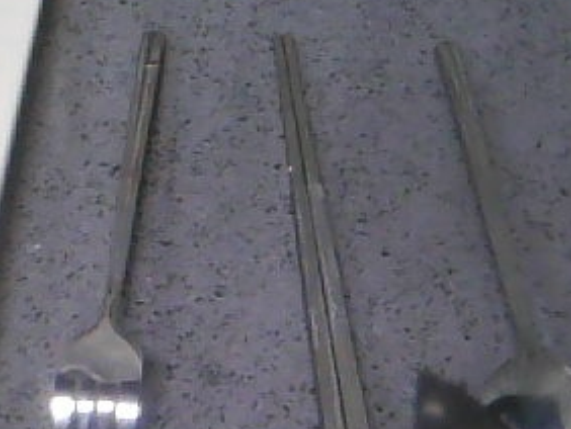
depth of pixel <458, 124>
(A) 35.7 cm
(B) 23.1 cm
A
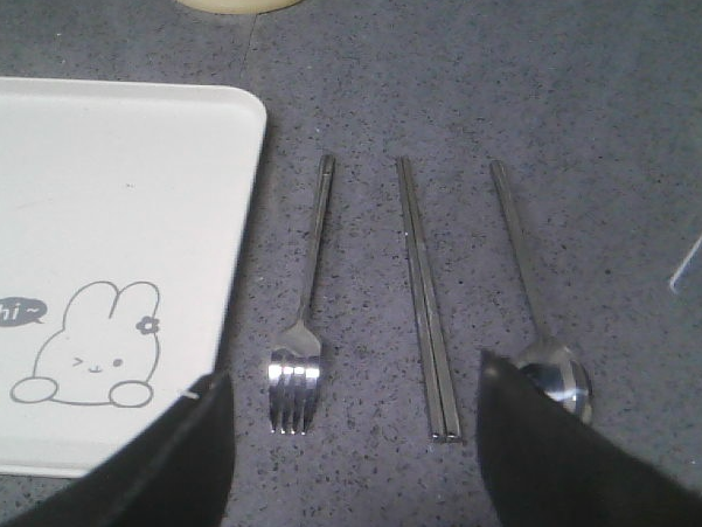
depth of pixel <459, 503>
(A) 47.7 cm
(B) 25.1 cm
B
